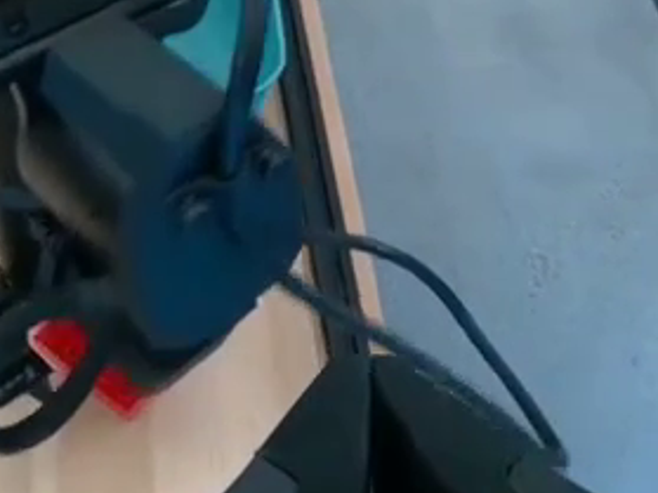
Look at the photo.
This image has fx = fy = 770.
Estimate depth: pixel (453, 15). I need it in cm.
Its depth is about 170.7 cm.
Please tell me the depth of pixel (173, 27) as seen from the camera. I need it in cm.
Depth: 23.4 cm.
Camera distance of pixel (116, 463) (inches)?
About 15.1 in.
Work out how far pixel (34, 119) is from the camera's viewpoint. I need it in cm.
Roughly 21.5 cm.
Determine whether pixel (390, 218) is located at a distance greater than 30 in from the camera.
yes
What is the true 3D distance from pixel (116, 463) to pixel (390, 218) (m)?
Straight line: 1.088 m.
